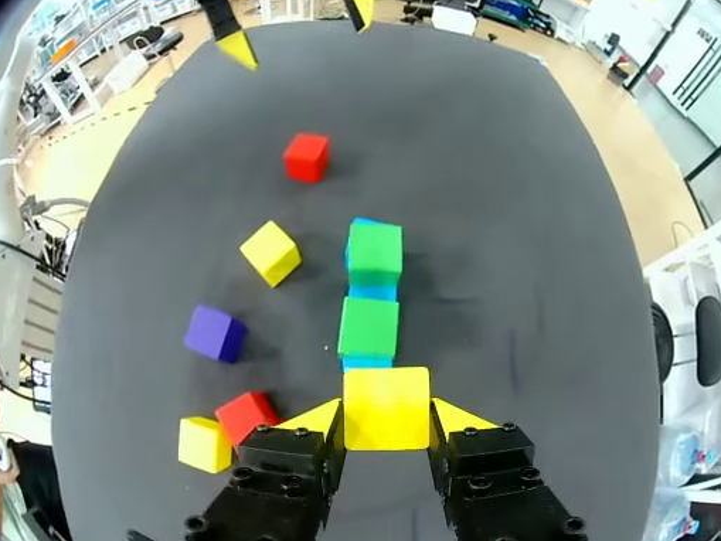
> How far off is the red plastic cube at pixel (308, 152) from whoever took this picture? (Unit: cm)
22.1 cm
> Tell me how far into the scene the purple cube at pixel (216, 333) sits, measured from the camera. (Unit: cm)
16.6 cm
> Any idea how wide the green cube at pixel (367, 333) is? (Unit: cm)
2.9 cm
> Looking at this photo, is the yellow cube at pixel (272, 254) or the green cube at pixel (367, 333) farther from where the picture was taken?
The yellow cube
